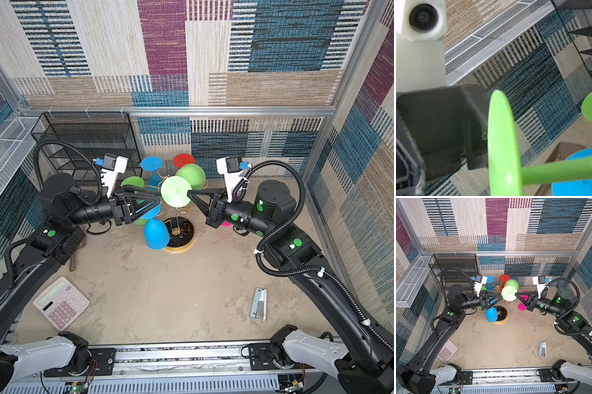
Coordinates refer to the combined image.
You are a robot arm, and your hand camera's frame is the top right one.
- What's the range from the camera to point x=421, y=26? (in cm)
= 20.8
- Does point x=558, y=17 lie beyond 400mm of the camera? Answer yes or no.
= yes
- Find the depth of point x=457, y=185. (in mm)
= 841
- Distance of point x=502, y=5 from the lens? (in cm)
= 76.2
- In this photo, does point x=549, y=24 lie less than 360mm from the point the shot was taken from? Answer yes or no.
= no
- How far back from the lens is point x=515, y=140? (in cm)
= 9.6
